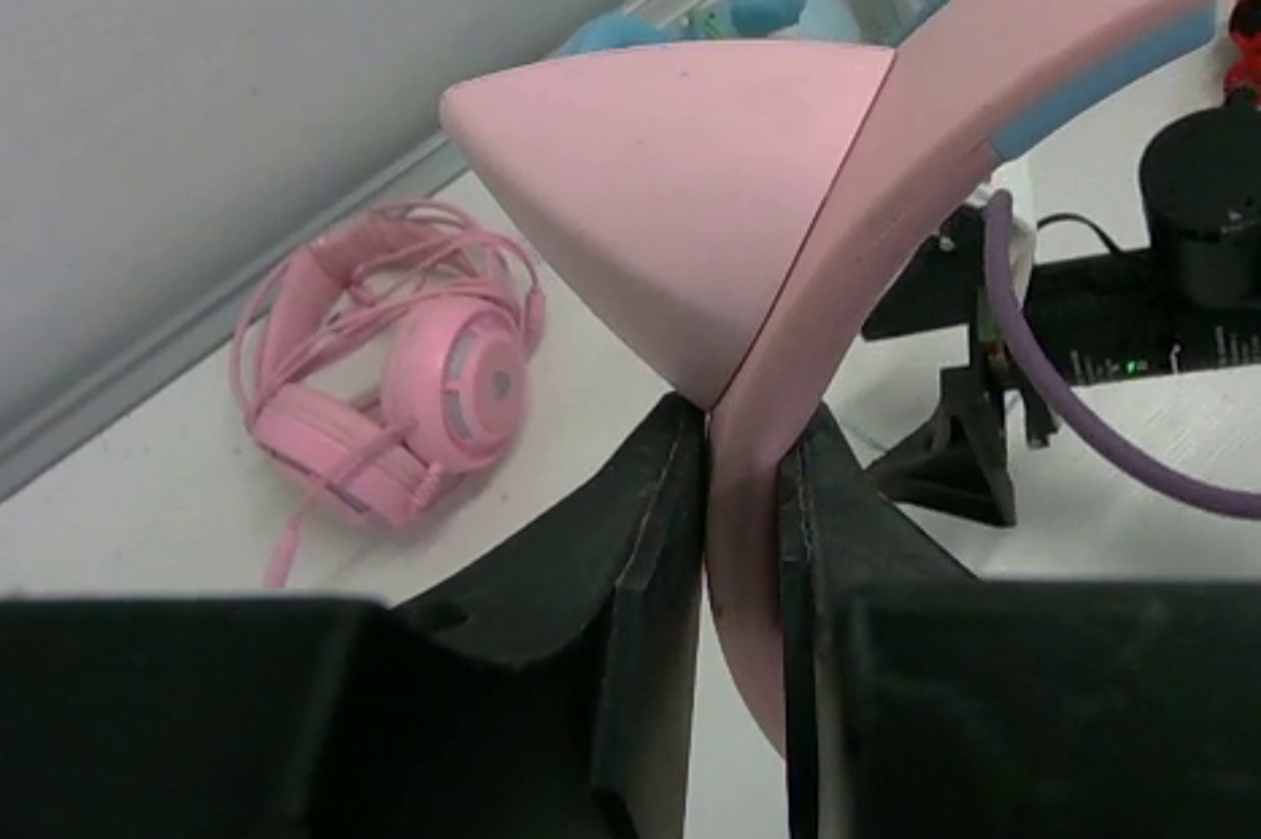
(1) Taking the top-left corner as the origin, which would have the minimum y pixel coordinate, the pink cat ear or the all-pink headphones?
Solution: the pink cat ear
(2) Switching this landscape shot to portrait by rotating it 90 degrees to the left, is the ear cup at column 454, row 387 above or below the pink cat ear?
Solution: below
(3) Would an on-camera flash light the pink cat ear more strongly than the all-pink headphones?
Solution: yes
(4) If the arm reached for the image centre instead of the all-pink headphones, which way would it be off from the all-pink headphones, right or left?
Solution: right
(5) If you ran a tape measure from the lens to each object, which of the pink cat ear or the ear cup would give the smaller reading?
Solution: the pink cat ear
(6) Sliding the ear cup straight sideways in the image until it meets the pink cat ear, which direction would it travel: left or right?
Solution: right
